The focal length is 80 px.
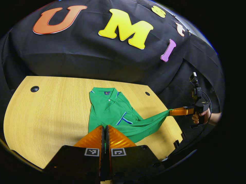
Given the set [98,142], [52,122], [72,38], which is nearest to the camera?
[98,142]

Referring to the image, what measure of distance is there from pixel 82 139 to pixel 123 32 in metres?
0.581

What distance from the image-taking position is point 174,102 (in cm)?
94.6

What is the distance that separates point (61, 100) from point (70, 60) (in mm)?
282

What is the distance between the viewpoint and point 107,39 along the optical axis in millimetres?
390

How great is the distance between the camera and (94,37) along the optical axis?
350 millimetres

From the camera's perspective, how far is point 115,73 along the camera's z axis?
23.63 inches

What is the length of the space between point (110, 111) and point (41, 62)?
529 mm

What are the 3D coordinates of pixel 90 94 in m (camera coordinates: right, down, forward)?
(-0.172, 0.015, 0.409)

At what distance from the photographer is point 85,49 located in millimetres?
382

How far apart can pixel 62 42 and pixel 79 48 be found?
4.54 inches

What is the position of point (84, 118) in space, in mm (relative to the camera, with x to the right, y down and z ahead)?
(-150, 123, 288)

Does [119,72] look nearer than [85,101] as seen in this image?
No

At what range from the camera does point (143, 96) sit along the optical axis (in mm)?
651

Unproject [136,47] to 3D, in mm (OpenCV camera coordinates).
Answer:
(113, -351, 493)

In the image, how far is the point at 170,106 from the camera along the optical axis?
3.309ft

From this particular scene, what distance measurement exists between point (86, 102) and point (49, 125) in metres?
0.214

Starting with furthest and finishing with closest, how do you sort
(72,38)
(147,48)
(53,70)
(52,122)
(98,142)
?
(147,48), (53,70), (72,38), (52,122), (98,142)

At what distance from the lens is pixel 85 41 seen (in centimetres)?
34.5

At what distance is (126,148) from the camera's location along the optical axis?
66 mm

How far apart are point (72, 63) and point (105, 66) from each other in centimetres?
21.8

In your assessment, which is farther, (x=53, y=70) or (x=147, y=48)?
(x=147, y=48)

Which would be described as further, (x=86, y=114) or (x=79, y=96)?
(x=79, y=96)
